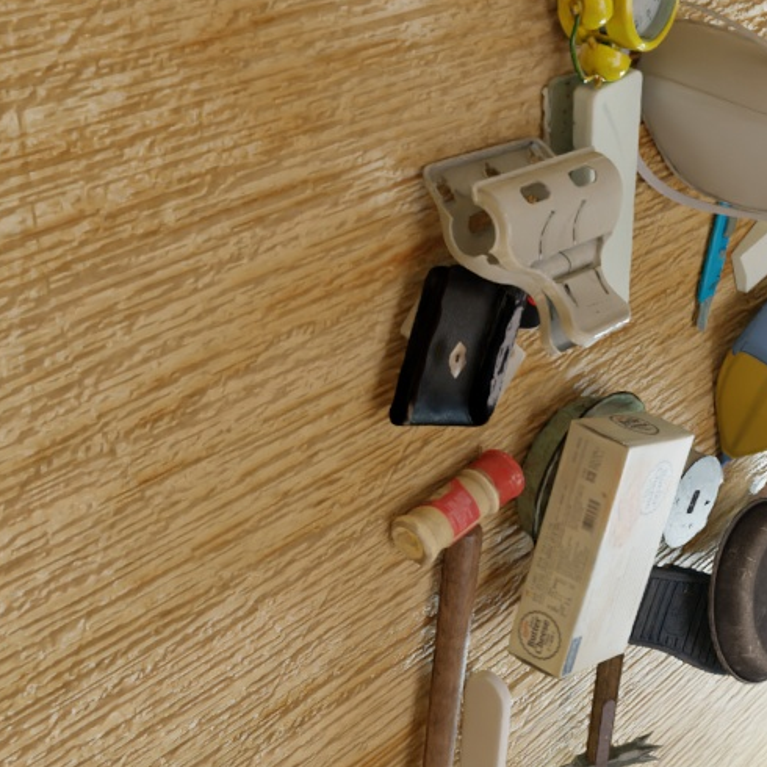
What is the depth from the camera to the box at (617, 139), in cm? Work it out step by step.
Edges: (635, 68), (624, 301)
Real size parallel to the image plane ≈ 16.8 cm
Apparent size = √((635 - 624)² + (301 - 68)²) = 233 px
Focal length ≈ 1440 px
Depth = focal length × real size / apparent size = 1440 × 16.8 / 233 = 103.8 cm
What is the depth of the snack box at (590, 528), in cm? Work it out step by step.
Edges: (637, 411), (553, 677)
Real size parallel to the image plane ≈ 22.6 cm
Apparent size = √((637 - 553)² + (677 - 411)²) = 279 px
Depth = focal length × real size / apparent size = 1440 × 22.6 / 279 = 116.6 cm
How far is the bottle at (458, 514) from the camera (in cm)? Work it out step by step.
Edges: (399, 552), (517, 461)
Real size parallel to the image plane ≈ 10.9 cm
Apparent size = √((517 - 399)² + (552 - 461)²) = 149 px
Depth = focal length × real size / apparent size = 1440 × 10.9 / 149 = 105.3 cm
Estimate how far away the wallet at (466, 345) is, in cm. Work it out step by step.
Edges: (465, 268), (426, 426)
Real size parallel to the image plane ≈ 10.9 cm
Apparent size = √((465 - 426)² + (426 - 268)²) = 163 px
Depth = focal length × real size / apparent size = 1440 × 10.9 / 163 = 96.3 cm
